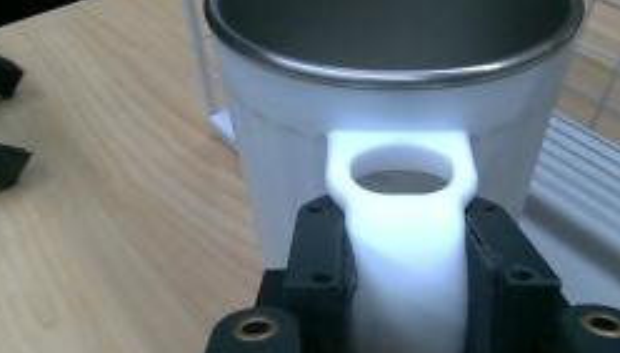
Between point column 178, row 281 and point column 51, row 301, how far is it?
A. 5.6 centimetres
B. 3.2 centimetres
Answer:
A.
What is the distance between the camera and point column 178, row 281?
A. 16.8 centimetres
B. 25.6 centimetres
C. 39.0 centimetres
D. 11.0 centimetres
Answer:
B.
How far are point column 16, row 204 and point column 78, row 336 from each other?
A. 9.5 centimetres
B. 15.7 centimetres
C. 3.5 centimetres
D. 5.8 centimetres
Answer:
A.
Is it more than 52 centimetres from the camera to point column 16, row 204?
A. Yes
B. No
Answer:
B.
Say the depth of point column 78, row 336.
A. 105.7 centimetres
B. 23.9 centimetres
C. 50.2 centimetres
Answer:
B.
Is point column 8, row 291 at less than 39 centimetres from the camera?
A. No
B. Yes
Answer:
B.
